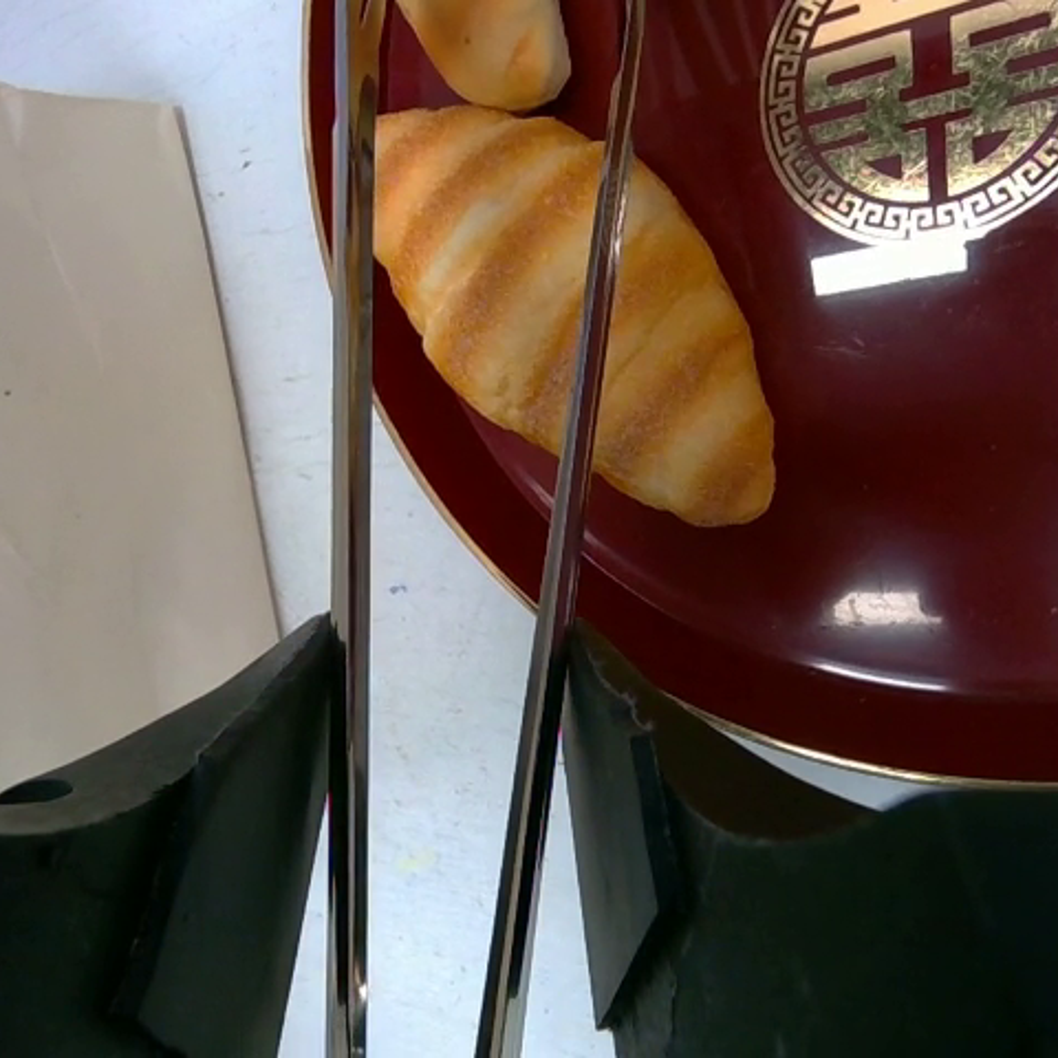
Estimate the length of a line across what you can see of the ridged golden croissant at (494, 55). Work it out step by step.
Real size ≈ 3.3 cm
Endpoints: (428, 55), (567, 55)
Apparent size = 567 − 428 = 139 px
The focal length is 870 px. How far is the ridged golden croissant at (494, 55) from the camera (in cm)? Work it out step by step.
Distance = focal length × real size ÷ apparent size = 870 × 3.3 ÷ 139 = 20.7 cm
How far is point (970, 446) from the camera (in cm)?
19.0
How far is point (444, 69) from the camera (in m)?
0.21
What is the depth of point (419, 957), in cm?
33.3
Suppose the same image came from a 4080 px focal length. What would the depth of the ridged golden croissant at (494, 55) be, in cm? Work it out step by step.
Distance = focal length × real size ÷ apparent size = 4080 × 3.3 ÷ 139 = 96.9 cm
